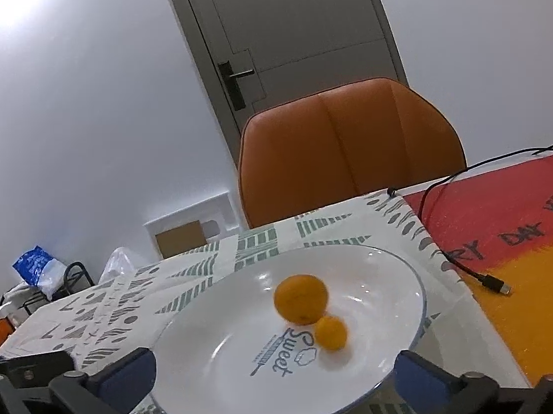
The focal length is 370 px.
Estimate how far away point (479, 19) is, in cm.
75.8
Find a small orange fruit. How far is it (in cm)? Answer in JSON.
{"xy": [331, 333], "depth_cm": 25.9}
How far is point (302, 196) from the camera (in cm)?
74.9
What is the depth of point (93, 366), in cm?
34.7
